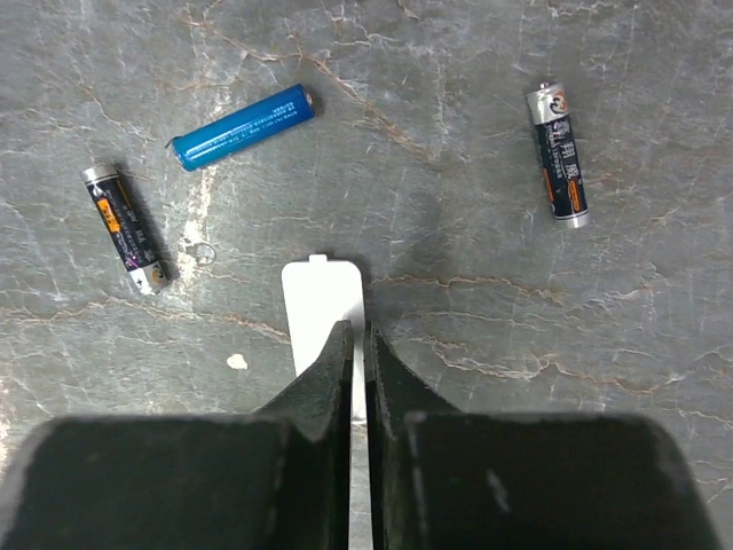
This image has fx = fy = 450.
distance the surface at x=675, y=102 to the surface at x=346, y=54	10 cm.
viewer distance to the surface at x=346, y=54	13 cm.
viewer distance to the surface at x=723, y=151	14 cm.
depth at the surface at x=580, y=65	13 cm.
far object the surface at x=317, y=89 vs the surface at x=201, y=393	The surface at x=201, y=393.
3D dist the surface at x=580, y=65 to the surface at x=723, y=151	5 cm.
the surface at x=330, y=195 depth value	14 cm.
